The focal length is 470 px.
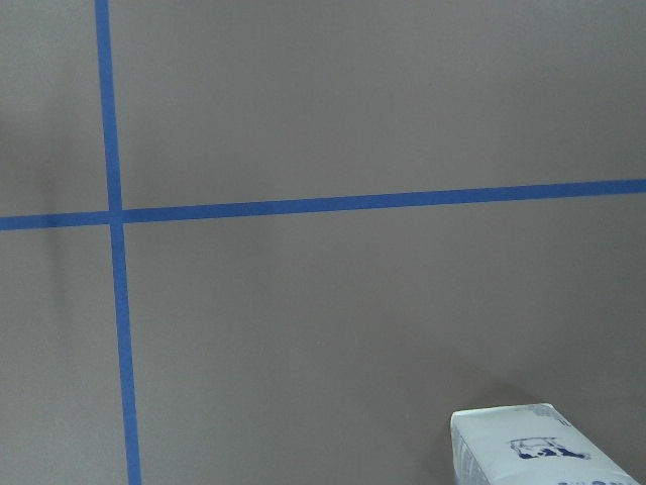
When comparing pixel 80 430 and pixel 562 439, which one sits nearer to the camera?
pixel 562 439

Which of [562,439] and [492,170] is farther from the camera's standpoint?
[492,170]

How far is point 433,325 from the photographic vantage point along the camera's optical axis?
345 millimetres

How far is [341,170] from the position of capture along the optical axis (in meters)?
0.344

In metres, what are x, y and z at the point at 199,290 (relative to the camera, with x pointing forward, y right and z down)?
(0.349, -0.092, 0.034)

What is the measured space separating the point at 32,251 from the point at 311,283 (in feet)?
0.691

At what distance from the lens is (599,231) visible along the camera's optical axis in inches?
13.36

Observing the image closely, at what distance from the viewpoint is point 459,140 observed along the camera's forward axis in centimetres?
34.0

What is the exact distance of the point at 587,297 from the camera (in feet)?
1.119

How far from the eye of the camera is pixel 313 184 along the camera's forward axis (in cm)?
34.5

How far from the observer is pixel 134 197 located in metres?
0.348

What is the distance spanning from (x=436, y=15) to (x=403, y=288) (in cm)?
19.8

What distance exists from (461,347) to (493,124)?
0.535ft

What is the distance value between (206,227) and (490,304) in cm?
21.6

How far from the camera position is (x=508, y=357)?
1.129ft

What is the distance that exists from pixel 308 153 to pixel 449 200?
10.9 cm

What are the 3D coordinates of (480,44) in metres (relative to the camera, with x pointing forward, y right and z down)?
(0.338, 0.113, -0.144)

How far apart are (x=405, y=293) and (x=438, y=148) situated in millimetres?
109

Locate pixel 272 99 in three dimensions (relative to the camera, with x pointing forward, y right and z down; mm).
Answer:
(343, -38, -106)

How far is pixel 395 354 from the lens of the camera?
34.7 cm

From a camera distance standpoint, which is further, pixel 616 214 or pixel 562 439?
pixel 616 214
